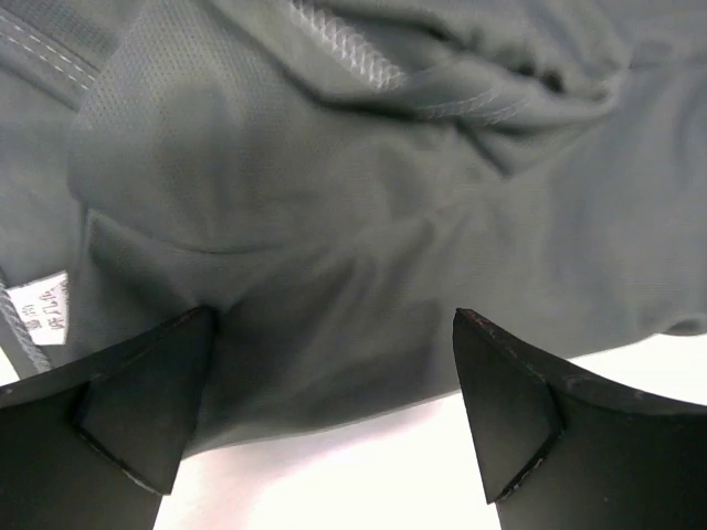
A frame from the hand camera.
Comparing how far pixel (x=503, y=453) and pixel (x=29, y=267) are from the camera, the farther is pixel (x=29, y=267).
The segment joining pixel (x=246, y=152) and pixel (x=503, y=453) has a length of 10.6 cm.
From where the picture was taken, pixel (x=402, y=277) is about 16.3 cm away.
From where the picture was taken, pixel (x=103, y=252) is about 13.1 cm away.
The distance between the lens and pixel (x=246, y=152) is 12.8 cm.
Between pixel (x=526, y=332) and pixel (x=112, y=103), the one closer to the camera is pixel (x=112, y=103).
